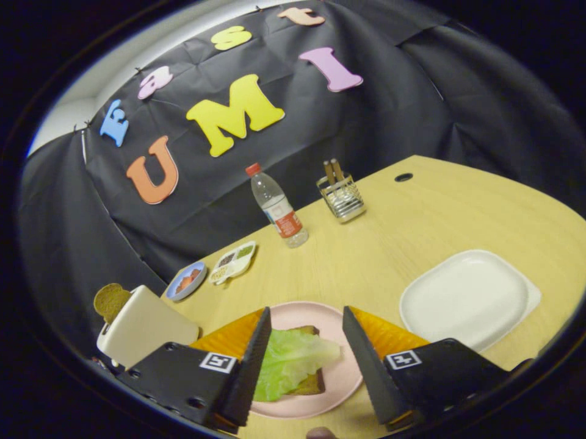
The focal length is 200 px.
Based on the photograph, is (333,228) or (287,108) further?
(287,108)

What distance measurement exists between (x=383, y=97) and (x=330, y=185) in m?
0.643

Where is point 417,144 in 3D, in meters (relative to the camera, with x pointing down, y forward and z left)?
(-0.394, 0.692, -0.548)

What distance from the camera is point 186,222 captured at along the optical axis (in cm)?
84.8

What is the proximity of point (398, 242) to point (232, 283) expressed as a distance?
1.302 ft

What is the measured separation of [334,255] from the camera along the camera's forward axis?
1.189ft

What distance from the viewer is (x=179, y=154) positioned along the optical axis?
2.437 feet

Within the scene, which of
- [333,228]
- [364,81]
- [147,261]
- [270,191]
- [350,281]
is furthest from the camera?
[147,261]

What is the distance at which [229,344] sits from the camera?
0.083 meters

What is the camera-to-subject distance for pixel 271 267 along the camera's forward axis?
444 millimetres

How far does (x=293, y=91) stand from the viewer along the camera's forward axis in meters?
0.649

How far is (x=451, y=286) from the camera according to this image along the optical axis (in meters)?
0.153

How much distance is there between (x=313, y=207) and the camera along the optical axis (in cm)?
70.4

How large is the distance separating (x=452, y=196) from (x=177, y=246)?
43.68 inches

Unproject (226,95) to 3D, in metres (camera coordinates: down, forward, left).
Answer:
(-0.617, 0.649, 0.306)

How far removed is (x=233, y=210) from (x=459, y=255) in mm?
824
